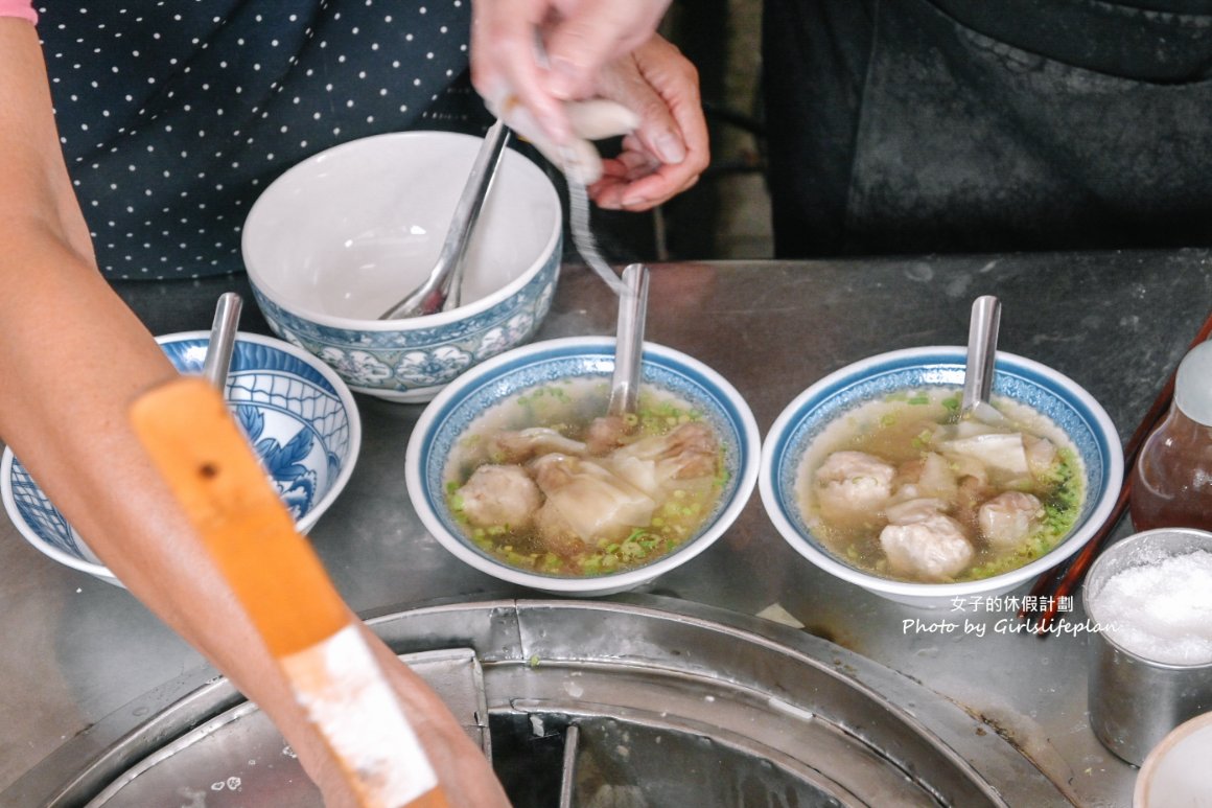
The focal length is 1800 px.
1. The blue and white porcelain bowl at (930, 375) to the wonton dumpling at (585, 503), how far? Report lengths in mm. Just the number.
171
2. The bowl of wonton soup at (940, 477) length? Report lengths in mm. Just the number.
156
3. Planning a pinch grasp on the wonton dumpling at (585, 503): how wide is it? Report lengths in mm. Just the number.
41
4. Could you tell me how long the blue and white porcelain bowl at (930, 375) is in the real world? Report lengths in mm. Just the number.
156
